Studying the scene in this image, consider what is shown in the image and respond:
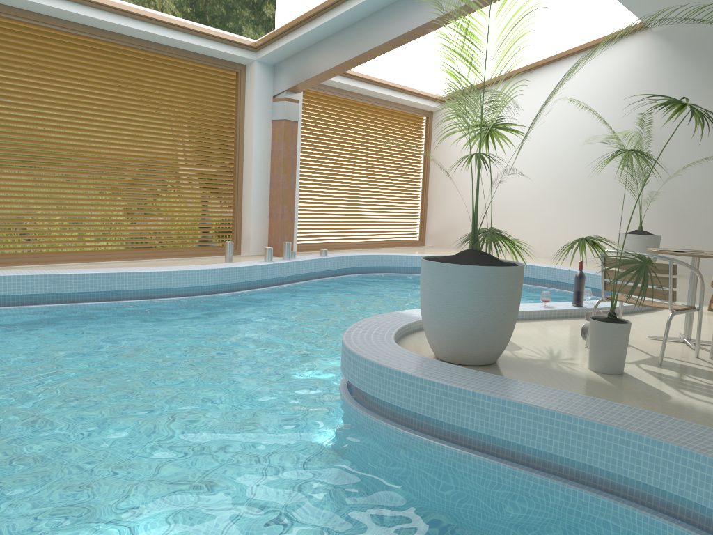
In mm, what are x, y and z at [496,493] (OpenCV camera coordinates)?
(618, 1000, 2733)

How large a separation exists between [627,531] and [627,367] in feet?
5.74

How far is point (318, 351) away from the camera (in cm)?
508

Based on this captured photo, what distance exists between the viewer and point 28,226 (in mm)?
7754

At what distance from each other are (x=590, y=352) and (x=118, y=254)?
21.6ft

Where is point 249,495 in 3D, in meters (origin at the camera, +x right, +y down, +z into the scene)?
(-0.45, 0.96, 2.60)

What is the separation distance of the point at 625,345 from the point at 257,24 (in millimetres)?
19567

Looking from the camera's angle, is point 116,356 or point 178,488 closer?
point 178,488

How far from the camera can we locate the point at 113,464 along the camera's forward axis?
2837 mm

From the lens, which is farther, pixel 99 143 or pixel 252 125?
pixel 252 125

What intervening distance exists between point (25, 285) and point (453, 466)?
5.11 metres

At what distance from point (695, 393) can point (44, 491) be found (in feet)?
11.1

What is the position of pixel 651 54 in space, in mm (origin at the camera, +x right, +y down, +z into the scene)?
(5179, -3736, 10845)

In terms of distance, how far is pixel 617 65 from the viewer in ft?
36.8

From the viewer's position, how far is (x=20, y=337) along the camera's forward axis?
16.6 feet

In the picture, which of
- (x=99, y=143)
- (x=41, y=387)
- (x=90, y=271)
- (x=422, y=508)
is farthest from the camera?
(x=99, y=143)

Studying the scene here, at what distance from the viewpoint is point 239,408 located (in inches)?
144

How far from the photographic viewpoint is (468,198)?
1335 cm

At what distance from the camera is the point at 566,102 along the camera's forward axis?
1186 cm

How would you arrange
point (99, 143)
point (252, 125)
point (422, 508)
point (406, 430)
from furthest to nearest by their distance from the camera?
point (252, 125)
point (99, 143)
point (406, 430)
point (422, 508)

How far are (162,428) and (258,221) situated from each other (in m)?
6.90

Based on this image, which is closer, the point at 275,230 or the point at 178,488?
the point at 178,488

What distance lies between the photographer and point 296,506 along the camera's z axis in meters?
2.54
